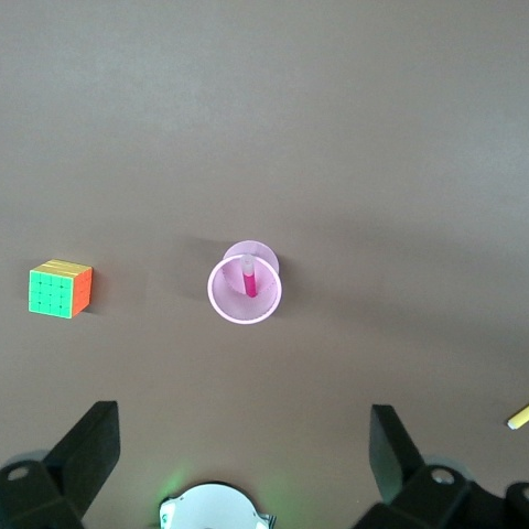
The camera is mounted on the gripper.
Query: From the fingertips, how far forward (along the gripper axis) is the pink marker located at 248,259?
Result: Around 13.7 inches
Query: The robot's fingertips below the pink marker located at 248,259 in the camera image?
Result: Yes
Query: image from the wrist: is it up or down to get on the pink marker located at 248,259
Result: Up
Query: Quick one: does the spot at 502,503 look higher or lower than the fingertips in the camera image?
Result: Lower
